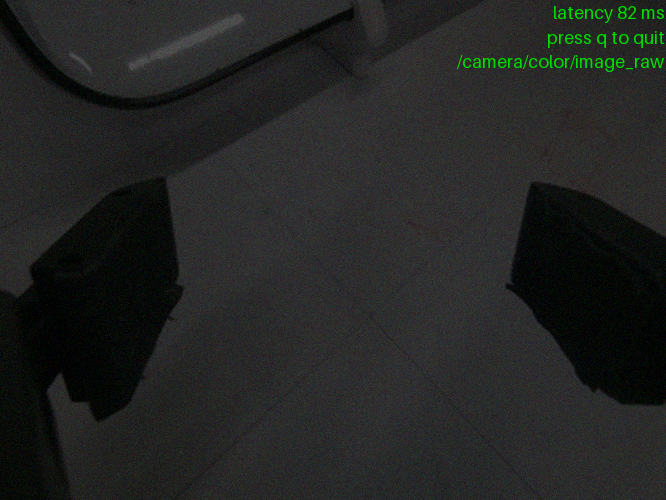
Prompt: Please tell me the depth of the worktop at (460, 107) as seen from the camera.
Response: 20.5cm

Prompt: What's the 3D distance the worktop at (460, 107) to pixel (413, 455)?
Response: 14.8cm

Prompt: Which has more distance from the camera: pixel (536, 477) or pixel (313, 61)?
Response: pixel (313, 61)

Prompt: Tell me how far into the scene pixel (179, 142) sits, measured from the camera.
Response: 16.2cm

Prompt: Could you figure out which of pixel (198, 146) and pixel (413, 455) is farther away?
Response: pixel (198, 146)

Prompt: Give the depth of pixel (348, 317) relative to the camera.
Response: 14.7cm

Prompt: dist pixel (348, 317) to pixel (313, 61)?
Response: 11.6cm

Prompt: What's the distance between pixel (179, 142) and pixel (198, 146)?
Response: 0.7cm

